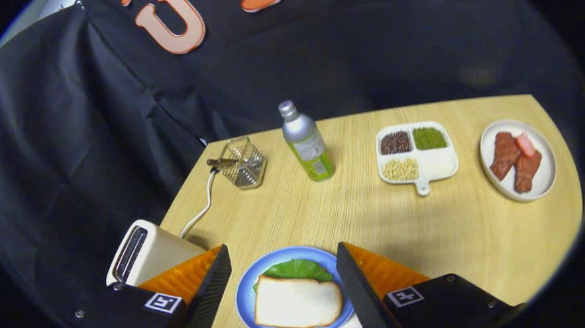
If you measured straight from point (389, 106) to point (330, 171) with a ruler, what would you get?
28.8 centimeters
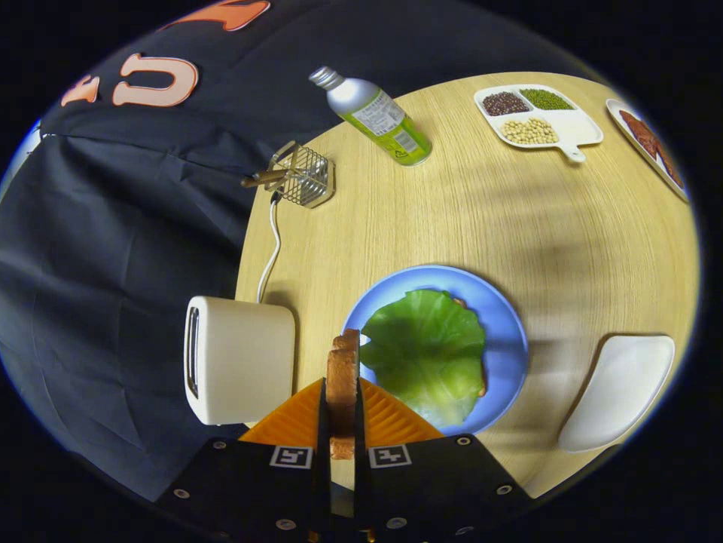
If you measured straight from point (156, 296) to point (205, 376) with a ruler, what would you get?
62.5 centimeters
